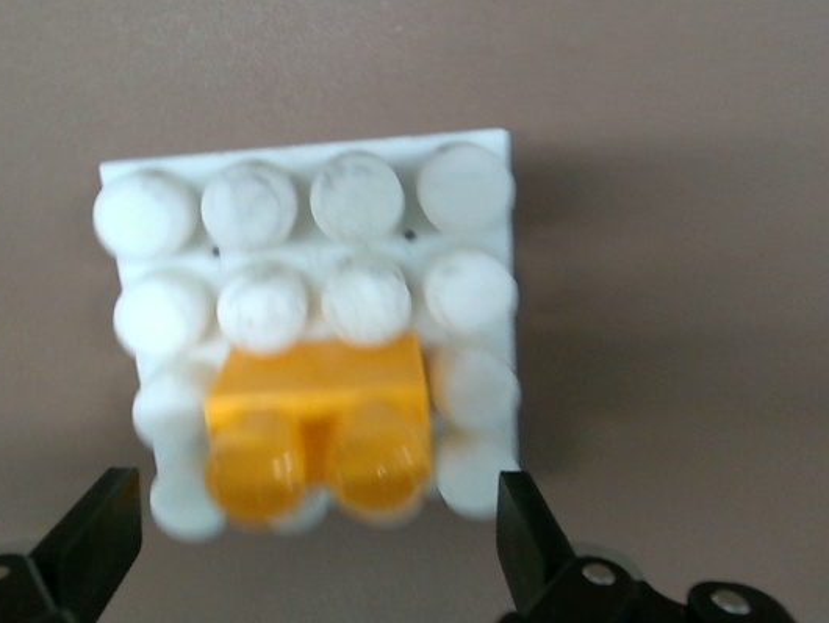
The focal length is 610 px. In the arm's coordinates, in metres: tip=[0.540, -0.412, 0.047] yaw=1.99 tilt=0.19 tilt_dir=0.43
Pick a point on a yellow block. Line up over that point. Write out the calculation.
Yellow block: pixel (312, 412)
Going straight down, the gripper lands at: (323, 470)
Gap right in the image ≈ -0.003 m
Gap up in the image ≈ 0.018 m
Image right, in the arm's axes = (cos(yaw), sin(yaw)) = (cos(1.99), sin(1.99)) = (-0.407, 0.913)
Image up, in the arm's axes = (-sin(yaw), cos(yaw)) = (-0.913, -0.407)
Move = gap right × image right + gap up × image up = -0.003 × (-0.407, 0.913) + 0.018 × (-0.913, -0.407) = (-0.015, -0.010) m
New position = tip + move = (0.540, -0.412) + (-0.015, -0.010) = (0.525, -0.422) m
Length of the move = √((-0.015)² + (-0.010)²) = 0.018 m
Lined up to begin with (within 0.02 m)? 0.018 < 0.02, so yes
